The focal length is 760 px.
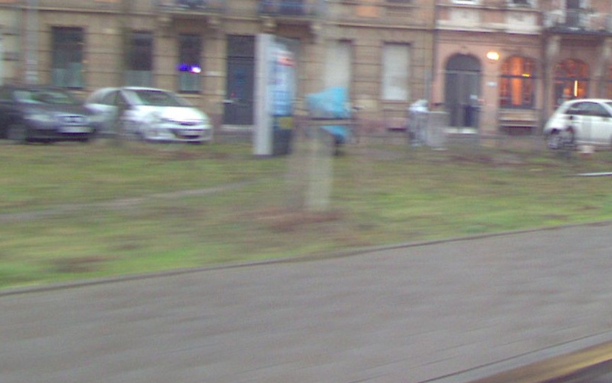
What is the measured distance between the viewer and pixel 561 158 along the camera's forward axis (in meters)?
16.0

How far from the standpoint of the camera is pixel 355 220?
27.4 ft

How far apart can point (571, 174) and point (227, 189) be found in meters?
6.49

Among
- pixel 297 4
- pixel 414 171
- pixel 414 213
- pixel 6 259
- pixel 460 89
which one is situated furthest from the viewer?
pixel 460 89

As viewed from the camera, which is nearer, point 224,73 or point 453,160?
point 453,160

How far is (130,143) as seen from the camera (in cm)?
1585

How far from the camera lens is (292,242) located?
7.59 metres

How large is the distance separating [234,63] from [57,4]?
675 centimetres

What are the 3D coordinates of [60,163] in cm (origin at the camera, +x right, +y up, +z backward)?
(-422, 51, -1404)

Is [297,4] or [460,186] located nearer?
[460,186]

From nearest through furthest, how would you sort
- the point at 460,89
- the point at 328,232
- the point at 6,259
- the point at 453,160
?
the point at 6,259
the point at 328,232
the point at 453,160
the point at 460,89

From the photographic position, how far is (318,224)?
319 inches

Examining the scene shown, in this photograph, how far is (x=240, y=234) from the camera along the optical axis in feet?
26.3

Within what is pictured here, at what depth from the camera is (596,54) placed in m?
32.2

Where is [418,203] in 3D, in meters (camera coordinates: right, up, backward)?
(1.47, -0.16, -9.77)

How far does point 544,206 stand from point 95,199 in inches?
230

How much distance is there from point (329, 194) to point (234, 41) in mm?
21161

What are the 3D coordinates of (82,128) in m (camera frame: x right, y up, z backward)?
(-4.78, 1.34, -17.31)

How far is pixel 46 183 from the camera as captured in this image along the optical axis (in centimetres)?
1145

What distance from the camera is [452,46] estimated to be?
31481mm

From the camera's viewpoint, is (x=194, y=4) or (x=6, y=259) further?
(x=194, y=4)

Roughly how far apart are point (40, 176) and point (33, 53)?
19.2 meters

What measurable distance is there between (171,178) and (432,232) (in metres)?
5.39
